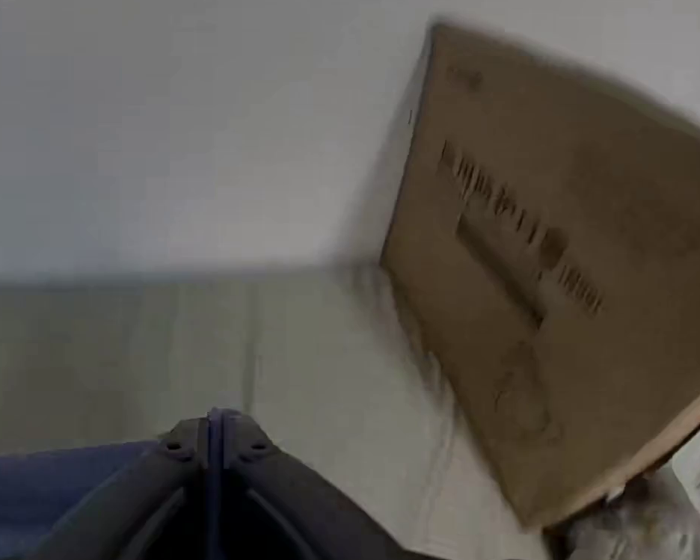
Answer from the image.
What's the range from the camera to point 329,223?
roughly 81.2 cm
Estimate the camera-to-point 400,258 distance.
roughly 82.0 cm
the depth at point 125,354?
roughly 51.9 cm
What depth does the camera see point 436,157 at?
roughly 69.3 cm
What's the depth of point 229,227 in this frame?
roughly 73.7 cm
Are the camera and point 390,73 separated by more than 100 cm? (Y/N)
N
